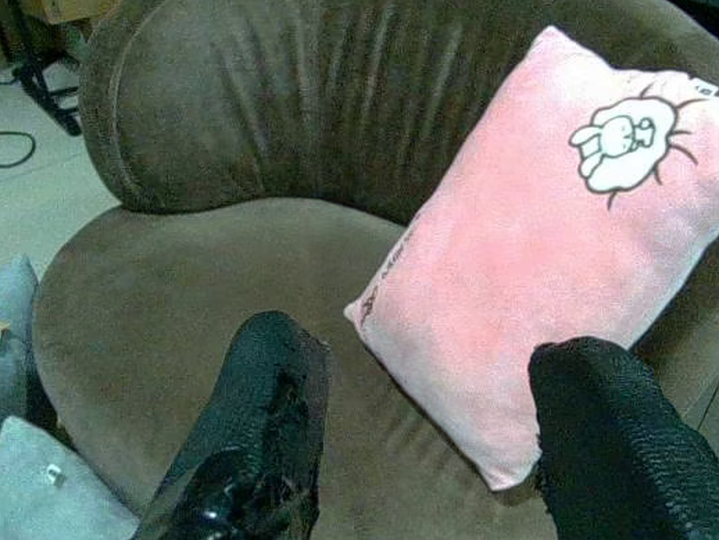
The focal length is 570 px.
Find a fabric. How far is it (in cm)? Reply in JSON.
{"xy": [576, 210], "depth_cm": 46.6}
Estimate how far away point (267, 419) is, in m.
0.066
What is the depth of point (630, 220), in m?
0.445
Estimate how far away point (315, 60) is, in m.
0.815
